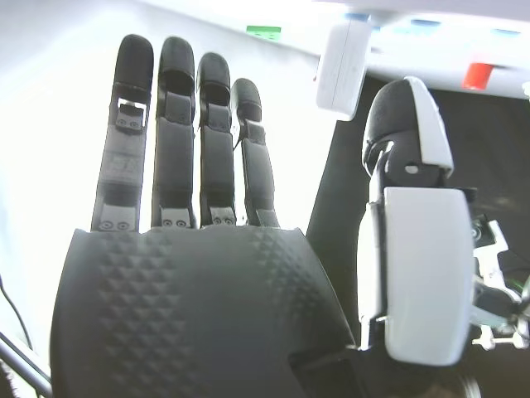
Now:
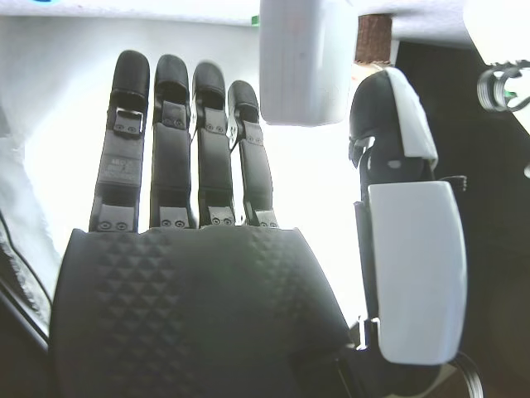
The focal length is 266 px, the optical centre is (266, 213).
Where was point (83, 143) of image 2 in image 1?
[64, 113]
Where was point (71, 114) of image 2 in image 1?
[56, 80]
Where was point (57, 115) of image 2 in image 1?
[40, 79]
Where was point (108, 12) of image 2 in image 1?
out of view
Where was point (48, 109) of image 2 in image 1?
[31, 71]
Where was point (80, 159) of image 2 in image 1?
[58, 129]
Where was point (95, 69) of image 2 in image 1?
[90, 40]
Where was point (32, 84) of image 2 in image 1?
[17, 42]
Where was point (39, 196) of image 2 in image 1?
[3, 162]
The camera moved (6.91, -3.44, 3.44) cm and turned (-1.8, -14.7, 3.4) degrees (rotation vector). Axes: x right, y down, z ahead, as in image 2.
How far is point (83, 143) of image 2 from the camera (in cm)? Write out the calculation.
In image 1: (64, 113)
Lens distortion: too large to triangulate
Estimated depth ≈ 34.8 cm
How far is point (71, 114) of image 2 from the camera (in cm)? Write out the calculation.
In image 1: (56, 80)
Lens distortion: too large to triangulate
Estimated depth ≈ 33.2 cm
